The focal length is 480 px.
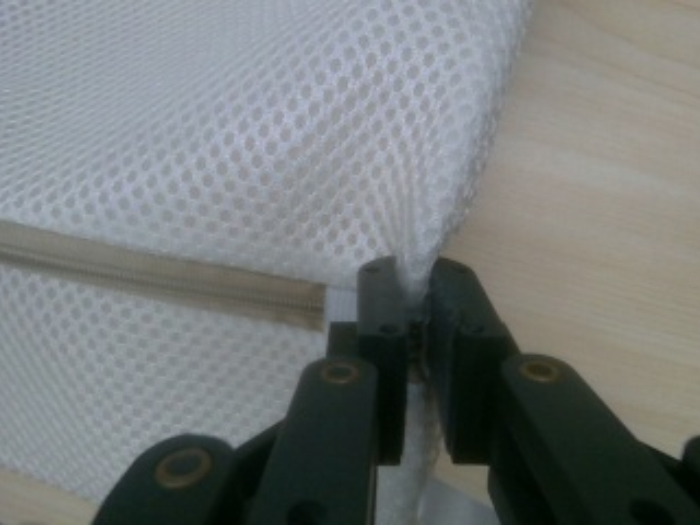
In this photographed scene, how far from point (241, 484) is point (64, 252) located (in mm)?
113

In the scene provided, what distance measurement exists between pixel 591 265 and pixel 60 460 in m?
0.202

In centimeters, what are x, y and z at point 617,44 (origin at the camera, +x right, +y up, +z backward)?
(10.0, 8.1, -17.2)

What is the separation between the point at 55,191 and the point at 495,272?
0.148 m

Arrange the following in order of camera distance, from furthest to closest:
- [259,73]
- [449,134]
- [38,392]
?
[38,392], [259,73], [449,134]

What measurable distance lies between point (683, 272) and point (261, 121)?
0.163 m

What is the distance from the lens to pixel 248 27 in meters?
0.160

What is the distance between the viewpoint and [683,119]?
0.171m

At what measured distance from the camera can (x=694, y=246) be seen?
0.569 ft

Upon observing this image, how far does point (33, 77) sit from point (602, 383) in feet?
0.779

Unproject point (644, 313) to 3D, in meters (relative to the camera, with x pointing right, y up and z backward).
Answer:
(0.113, -0.020, -0.177)

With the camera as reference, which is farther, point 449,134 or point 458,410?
point 449,134

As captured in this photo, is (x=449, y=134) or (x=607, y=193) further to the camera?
(x=607, y=193)

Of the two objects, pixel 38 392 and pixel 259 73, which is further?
pixel 38 392

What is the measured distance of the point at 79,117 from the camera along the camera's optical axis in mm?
151

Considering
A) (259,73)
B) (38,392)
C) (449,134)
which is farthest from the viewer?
(38,392)

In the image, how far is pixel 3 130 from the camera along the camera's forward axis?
15.5cm

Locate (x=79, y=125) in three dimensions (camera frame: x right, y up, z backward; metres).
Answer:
(-0.083, 0.042, -0.148)

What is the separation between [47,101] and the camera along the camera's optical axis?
0.533 feet

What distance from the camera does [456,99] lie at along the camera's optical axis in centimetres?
10.4

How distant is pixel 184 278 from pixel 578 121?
0.490ft

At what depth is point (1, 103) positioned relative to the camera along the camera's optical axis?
16.6 centimetres

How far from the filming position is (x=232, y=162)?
117 mm
